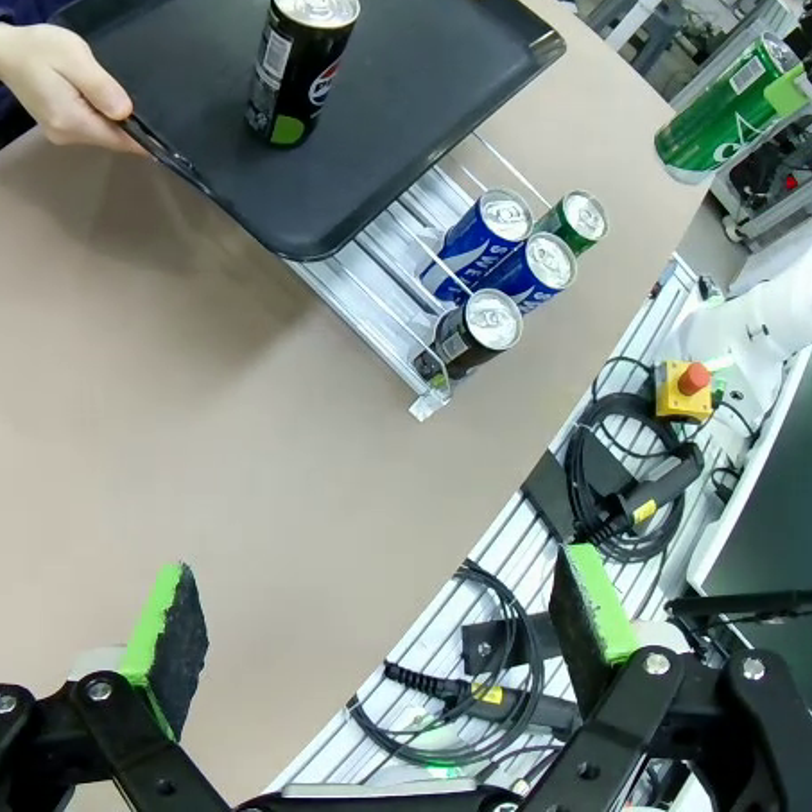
To pick up the Pepsi can at pixel (493,228), how wide is it across in cm? -> 4.8
